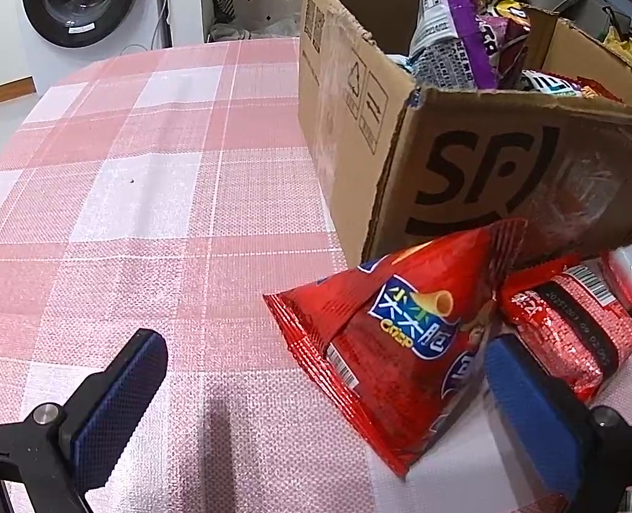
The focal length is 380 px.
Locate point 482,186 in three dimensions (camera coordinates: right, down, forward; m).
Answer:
(0.071, -0.029, 0.152)

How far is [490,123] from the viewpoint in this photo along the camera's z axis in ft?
0.414

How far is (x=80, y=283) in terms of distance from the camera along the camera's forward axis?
0.211m

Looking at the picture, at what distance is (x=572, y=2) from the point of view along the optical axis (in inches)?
61.04

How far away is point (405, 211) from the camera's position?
0.157m

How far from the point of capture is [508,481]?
14.8 centimetres

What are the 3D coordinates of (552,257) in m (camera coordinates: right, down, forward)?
(0.152, 0.003, 0.213)

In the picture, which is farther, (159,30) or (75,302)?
(159,30)

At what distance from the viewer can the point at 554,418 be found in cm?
7.1

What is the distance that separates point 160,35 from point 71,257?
1.790m

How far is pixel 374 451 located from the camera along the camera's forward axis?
0.161m

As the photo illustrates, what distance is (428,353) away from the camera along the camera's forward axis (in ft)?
0.443

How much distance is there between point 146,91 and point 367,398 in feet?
1.268

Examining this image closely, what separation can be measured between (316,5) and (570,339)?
25.1 centimetres

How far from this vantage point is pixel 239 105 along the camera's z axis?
347 millimetres

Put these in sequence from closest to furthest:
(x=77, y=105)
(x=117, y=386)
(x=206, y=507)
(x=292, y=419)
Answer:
1. (x=117, y=386)
2. (x=206, y=507)
3. (x=292, y=419)
4. (x=77, y=105)

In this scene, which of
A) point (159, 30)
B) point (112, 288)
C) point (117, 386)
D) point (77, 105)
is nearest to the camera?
point (117, 386)

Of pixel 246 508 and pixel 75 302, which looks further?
pixel 75 302

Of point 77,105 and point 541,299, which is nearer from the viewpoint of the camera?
point 541,299

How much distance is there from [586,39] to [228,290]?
359 millimetres

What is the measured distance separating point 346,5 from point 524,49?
0.141 meters

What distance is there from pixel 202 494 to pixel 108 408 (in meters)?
0.095

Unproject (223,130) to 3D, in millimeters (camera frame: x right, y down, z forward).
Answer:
(-83, -110, 319)
